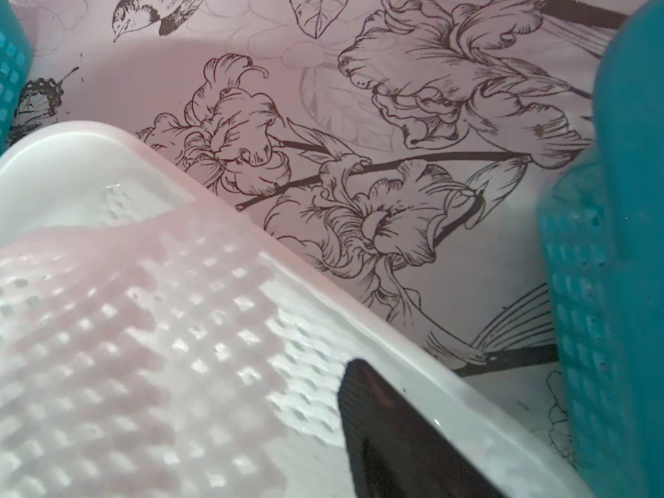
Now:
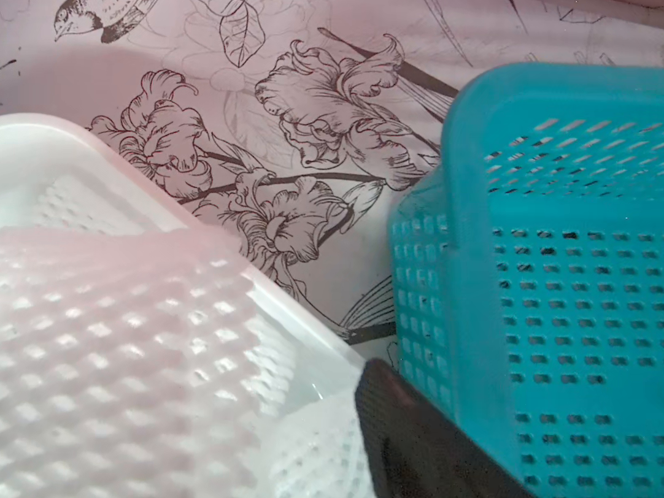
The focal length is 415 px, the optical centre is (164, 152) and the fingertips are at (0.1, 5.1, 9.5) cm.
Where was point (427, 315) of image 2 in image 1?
[598, 342]
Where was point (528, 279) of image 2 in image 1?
out of view
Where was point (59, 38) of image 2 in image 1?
[118, 38]
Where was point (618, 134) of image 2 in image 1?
out of view
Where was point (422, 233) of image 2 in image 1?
[588, 226]
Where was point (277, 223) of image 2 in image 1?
[376, 219]
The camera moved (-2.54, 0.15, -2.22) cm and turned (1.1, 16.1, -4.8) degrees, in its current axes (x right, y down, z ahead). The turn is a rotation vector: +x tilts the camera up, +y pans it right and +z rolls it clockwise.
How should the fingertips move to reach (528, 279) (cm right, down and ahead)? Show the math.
In image 1: out of view, so can't triangulate
Depth by eye ≈ 23.4 cm
Right of the camera ≈ 20.6 cm
Down from the camera ≈ 6.8 cm
Offset = (right, down, depth) − fingertips = (20.6, 6.8, 23.4) − (0.1, 5.1, 9.5) = (20.5, 1.7, 13.9) cm
Between the fingers? no
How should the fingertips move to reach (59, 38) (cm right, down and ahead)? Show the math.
In image 1: (118, 38)
Lens distortion: small
Without the rotation = (118, 38) rotated by (-1.1, -16.1, 4.8) degrees = (4, 30)
Disparity in x = 4 − 59 = -55 px
Pixels from centre = 4 − 164 = -160 px
Depth = (focal length × move right − pixels from centre × move ahead) / disparity = (415 × (-2.54) − (-160) × (-2.22)) / (-55) = (-1054.1 − 355.2) / (-55) = -1409.3 / (-55) = 25.6 cm
Right of the camera ≈ -6.4 cm
Down from the camera ≈ -6.5 cm
Offset = (right, down, depth) − fingertips = (-6.4, -6.5, 25.6) − (0.1, 5.1, 9.5) = (-6.5, -11.6, 16.1) cm
Between the fingers? no
